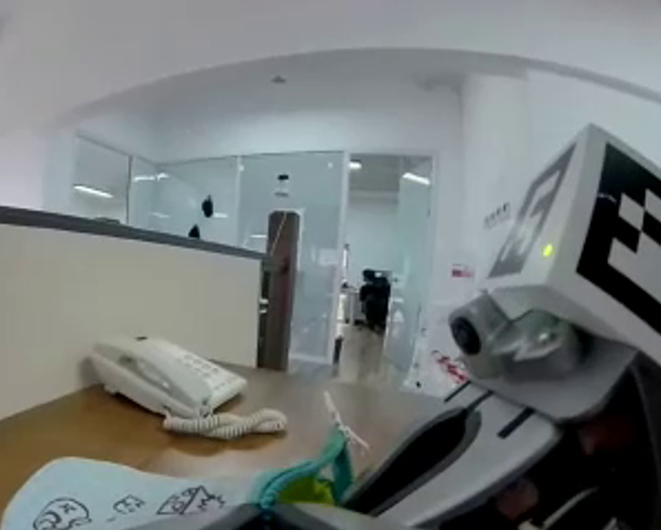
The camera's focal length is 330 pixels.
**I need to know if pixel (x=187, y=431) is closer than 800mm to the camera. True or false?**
True.

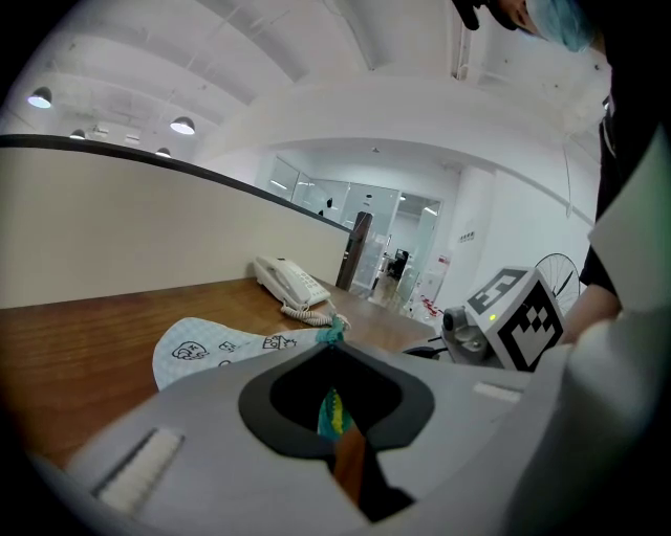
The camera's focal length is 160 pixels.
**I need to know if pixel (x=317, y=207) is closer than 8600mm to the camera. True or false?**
True.

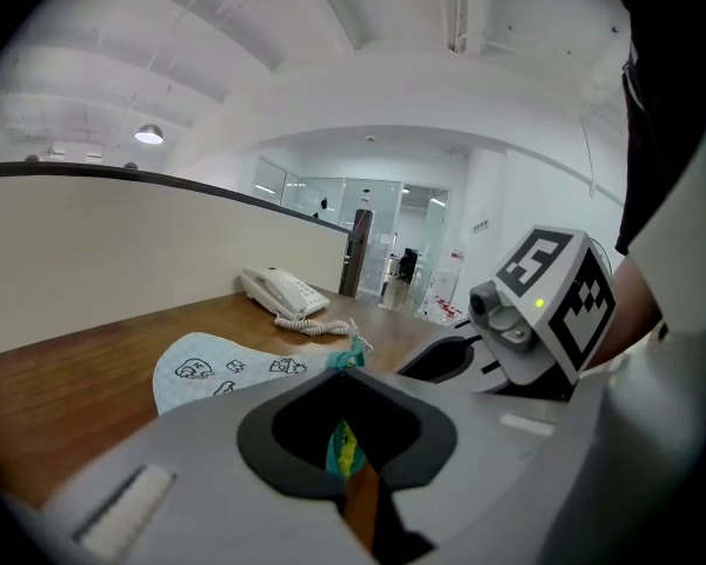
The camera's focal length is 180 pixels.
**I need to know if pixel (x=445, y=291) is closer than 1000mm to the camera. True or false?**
False.

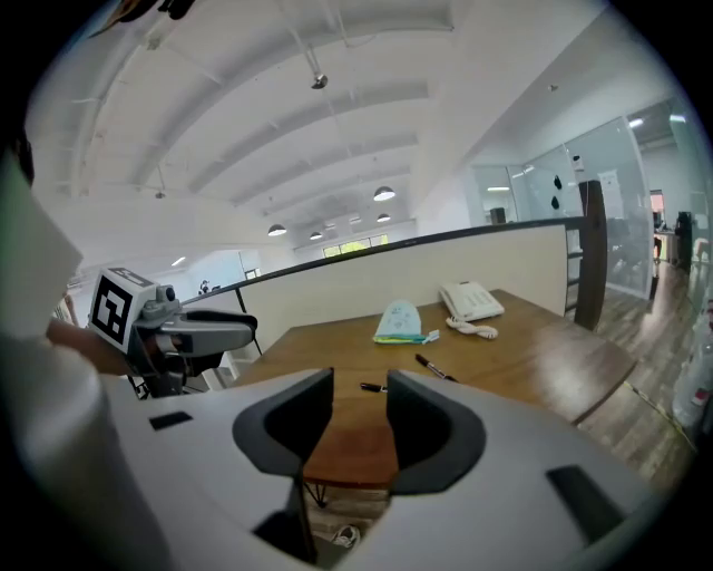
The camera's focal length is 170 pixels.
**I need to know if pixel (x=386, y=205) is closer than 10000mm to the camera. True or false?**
True.

